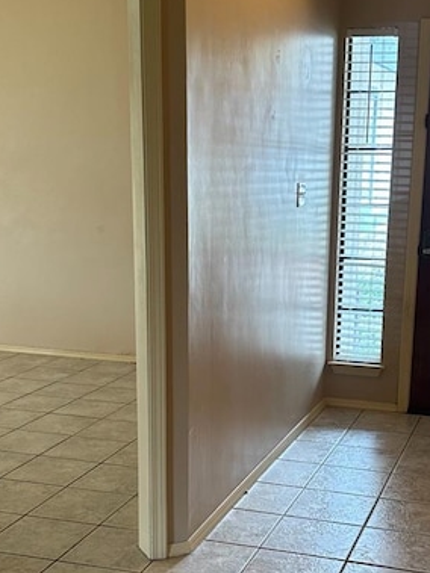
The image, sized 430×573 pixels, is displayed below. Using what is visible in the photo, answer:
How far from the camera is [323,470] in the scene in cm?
391

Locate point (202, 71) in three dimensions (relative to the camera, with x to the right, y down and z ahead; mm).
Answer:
(-41, -702, 2994)

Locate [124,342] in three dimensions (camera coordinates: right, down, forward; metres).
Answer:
(-0.65, 0.41, 6.24)

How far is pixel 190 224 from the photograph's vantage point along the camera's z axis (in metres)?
2.93

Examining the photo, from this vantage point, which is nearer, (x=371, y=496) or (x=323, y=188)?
(x=371, y=496)

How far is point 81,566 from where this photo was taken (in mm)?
2944

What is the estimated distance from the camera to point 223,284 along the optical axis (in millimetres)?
3271

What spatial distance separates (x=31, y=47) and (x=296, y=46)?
9.04 feet

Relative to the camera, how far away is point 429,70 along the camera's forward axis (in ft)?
15.2

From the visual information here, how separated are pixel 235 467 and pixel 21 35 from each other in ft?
12.7

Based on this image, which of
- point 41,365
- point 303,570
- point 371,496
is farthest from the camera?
point 41,365

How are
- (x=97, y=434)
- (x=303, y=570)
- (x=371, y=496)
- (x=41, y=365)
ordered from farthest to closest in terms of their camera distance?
(x=41, y=365) → (x=97, y=434) → (x=371, y=496) → (x=303, y=570)

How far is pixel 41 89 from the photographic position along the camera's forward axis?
20.3 ft

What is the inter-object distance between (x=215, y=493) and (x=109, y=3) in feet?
12.6

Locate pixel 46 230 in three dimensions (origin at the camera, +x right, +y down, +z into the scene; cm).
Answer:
(-121, -38, 633)

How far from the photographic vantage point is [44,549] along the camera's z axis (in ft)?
10.1

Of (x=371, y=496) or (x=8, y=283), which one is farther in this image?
(x=8, y=283)

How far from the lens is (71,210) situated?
625 centimetres

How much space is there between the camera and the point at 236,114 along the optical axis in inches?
131

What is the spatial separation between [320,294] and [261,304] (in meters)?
1.06

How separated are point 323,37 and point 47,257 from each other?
9.09ft

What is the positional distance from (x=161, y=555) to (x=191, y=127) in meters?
1.47

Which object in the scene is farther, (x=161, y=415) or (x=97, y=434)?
(x=97, y=434)
